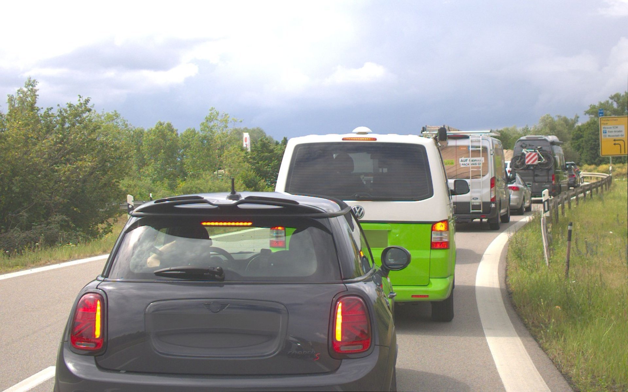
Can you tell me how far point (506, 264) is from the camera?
18.8m

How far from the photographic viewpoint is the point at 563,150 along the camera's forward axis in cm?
4705

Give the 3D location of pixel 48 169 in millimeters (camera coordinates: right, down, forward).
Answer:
(-7153, -622, 30495)

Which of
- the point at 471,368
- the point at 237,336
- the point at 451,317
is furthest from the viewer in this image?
the point at 451,317

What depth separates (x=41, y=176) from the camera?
29484 mm

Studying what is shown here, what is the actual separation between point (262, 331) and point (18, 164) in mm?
24968

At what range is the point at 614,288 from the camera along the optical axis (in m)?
13.9

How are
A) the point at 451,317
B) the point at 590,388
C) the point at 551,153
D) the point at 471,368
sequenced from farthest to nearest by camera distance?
the point at 551,153 → the point at 451,317 → the point at 471,368 → the point at 590,388

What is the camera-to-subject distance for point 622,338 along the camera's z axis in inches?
390

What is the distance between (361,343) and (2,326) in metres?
7.01

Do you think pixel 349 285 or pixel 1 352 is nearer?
pixel 349 285

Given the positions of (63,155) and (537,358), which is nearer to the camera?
(537,358)

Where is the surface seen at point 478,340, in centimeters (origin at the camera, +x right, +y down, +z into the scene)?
(154, 137, 1040)

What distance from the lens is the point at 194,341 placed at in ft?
17.5

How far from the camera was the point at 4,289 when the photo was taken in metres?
15.0

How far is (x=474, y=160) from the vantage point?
28201mm

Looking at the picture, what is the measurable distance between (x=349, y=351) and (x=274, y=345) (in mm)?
356

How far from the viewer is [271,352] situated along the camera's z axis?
521 cm

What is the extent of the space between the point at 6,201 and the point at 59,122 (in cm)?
332

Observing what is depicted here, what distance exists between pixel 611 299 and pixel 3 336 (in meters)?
6.63

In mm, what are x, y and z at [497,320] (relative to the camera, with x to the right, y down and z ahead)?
(1957, 1346, 11797)

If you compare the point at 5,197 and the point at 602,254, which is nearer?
the point at 602,254

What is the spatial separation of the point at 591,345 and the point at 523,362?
854mm
